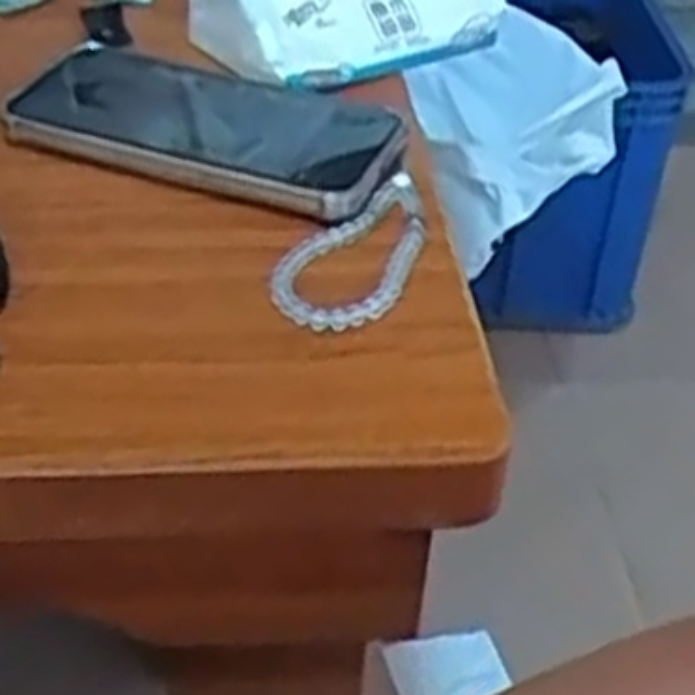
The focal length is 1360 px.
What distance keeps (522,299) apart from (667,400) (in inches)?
11.70

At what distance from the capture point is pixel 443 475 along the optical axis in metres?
0.454

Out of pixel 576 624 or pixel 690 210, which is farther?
pixel 690 210

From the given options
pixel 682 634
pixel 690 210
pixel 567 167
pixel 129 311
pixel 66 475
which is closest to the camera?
pixel 682 634

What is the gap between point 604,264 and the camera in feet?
4.582

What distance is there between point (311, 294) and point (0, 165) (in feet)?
0.518

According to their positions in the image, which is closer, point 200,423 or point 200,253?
point 200,423

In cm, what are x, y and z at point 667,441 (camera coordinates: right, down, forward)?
(35.4, 10.4, 152.9)

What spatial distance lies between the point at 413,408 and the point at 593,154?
1.761 feet

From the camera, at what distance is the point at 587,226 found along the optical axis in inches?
52.68

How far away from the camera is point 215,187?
560 millimetres

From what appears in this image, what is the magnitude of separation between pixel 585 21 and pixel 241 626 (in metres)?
1.156

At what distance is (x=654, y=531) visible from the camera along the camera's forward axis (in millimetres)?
1499

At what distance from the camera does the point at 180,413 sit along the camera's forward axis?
18.07 inches

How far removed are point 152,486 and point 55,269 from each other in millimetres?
115

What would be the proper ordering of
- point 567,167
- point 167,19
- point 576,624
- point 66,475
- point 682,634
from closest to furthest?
point 682,634 → point 66,475 → point 167,19 → point 567,167 → point 576,624

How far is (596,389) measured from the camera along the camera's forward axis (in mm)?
1501

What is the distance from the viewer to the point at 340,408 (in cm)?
46.1

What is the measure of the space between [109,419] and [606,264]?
102.0 centimetres

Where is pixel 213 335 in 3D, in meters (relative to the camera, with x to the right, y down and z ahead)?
(-0.049, -0.004, 0.495)

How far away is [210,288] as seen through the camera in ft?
1.695

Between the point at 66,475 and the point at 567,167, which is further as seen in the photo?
the point at 567,167

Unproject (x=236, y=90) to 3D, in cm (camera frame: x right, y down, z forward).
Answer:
(-5.1, -11.8, 62.1)
